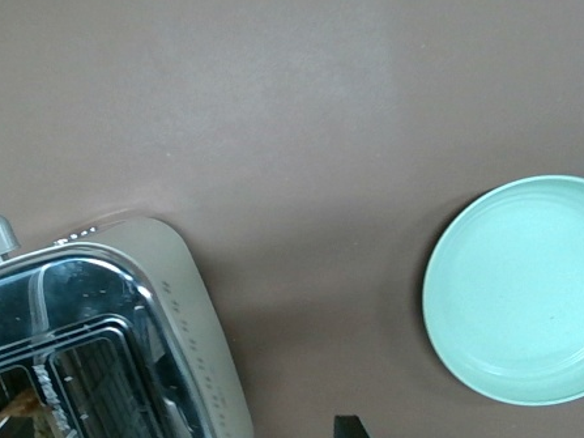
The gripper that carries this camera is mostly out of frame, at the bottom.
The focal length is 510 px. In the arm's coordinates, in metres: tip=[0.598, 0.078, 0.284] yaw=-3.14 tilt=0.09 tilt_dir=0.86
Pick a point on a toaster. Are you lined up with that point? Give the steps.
Toaster: at (188, 348)
Going straight down, the gripper lands at: (226, 252)
Offset right in the image ≈ -0.015 m
Offset up in the image ≈ -0.024 m
Image right, in the arm's axes = (cos(yaw), sin(yaw)) = (cos(-3.14), sin(-3.14)) = (-1.000, -0.002)
Image up, in the arm's axes = (-sin(yaw), cos(yaw)) = (0.002, -1.000)
Move = offset right * image right + offset up * image up = -0.015 * (-1.000, -0.002) + (-0.024) * (0.002, -1.000) = (0.015, 0.024) m
Goal = tip + move = (0.598, 0.078) + (0.015, 0.024) = (0.613, 0.102) m
Distance to move = sqrt(0.015^2 + 0.024^2) = 0.028 m
Lined up (within 0.02 m)? 0.028 >= 0.02, so no
